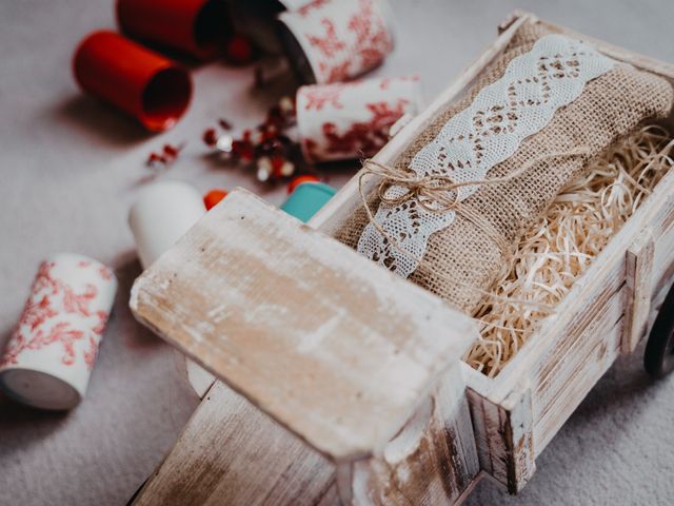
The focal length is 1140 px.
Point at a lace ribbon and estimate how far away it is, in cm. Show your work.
Location: (474, 150)
Edge pixels: (369, 257), (583, 44)
Size in pixels = √((583 − 369)² + (257 − 44)²) = 302 px
True size ≈ 14.4 cm
Distance from the camera = focal length × true size ÷ size in pixels = 1140 × 14.4 ÷ 302 = 54.4 cm
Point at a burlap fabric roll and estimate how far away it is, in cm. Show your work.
Location: (532, 188)
Edge pixels: (409, 276), (633, 67)
Size in pixels = √((633 − 409)² + (276 − 67)²) = 306 px
True size ≈ 14.6 cm
Distance from the camera = focal length × true size ÷ size in pixels = 1140 × 14.6 ÷ 306 = 54.4 cm
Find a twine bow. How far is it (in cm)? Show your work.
Location: (442, 199)
Edge pixels: (360, 197), (588, 153)
Size in pixels = √((588 − 360)² + (197 − 153)²) = 232 px
True size ≈ 10.7 cm
Distance from the camera = focal length × true size ÷ size in pixels = 1140 × 10.7 ÷ 232 = 52.6 cm
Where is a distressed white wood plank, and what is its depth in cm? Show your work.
Location: (301, 324)
Edge pixels: (162, 257), (431, 387)
Size in pixels = √((431 − 162)² + (387 − 257)²) = 299 px
True size ≈ 11.4 cm
Distance from the camera = focal length × true size ÷ size in pixels = 1140 × 11.4 ÷ 299 = 43.5 cm
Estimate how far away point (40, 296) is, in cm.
68.9
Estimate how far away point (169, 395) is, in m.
0.686
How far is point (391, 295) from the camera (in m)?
0.441
